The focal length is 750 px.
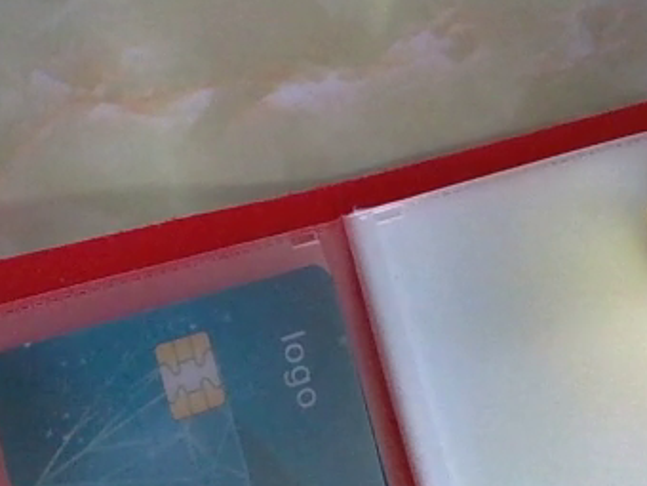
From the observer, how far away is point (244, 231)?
0.12 m

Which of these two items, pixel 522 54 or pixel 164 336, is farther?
pixel 522 54

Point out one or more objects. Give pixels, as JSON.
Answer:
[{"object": "clear sleeves", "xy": [568, 425]}]

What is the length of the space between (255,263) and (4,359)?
0.04 metres

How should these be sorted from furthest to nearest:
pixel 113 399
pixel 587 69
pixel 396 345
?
pixel 587 69, pixel 396 345, pixel 113 399

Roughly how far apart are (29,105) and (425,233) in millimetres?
69

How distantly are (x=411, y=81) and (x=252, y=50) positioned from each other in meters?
0.03

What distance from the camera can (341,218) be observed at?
12.5cm

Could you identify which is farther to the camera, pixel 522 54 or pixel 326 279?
pixel 522 54

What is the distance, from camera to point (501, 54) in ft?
0.47

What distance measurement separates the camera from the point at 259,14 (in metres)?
0.13

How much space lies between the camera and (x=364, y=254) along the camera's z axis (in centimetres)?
12.3

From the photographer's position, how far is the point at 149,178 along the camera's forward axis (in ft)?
0.40

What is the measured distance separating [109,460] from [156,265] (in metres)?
0.03

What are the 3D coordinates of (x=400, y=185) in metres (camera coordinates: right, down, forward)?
(0.013, -0.010, 0.131)

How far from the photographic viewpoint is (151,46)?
126mm

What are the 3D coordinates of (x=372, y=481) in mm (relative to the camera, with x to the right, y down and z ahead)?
(7, 36, 115)

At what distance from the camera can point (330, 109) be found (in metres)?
0.13
